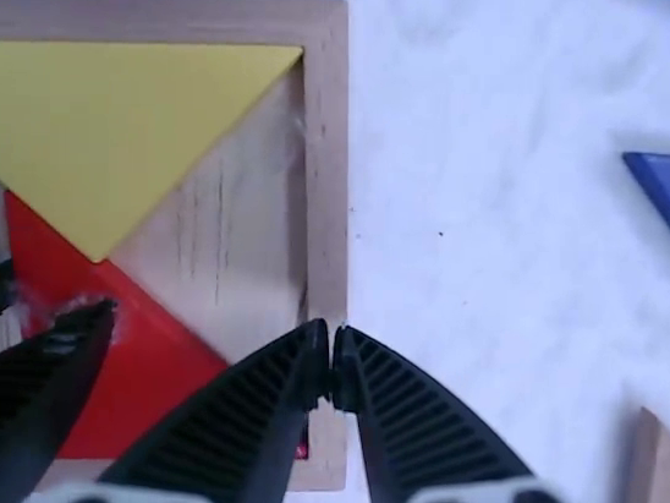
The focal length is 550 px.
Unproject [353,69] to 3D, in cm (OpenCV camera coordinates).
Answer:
(0.5, -4.7, 14.1)

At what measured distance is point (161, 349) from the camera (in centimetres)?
14.8

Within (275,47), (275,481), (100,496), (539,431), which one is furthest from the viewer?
(539,431)

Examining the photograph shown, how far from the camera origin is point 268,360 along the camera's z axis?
0.368ft

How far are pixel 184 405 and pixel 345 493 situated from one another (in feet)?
0.29

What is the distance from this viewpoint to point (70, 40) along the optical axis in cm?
13.0

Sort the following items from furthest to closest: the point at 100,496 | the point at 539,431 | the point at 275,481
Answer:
the point at 539,431
the point at 275,481
the point at 100,496

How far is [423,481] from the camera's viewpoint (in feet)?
0.27

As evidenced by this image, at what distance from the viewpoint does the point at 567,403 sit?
166 millimetres

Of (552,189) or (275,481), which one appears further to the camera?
(552,189)

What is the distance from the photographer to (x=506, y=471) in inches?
3.33

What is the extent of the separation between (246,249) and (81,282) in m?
0.04

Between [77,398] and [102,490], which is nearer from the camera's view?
[102,490]

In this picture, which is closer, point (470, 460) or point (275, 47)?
point (470, 460)

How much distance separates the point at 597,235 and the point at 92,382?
13.5cm

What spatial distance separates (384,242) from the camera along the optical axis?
0.503 feet

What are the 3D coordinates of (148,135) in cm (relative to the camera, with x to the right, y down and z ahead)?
(-4.5, -2.8, 13.5)

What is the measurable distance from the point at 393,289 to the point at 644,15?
0.318ft

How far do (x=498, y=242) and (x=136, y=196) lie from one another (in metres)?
0.10

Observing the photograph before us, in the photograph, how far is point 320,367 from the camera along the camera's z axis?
124mm

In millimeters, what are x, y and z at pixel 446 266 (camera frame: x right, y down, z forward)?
(31, 4, 156)

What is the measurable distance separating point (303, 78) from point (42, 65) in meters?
0.06

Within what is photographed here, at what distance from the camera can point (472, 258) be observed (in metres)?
0.16
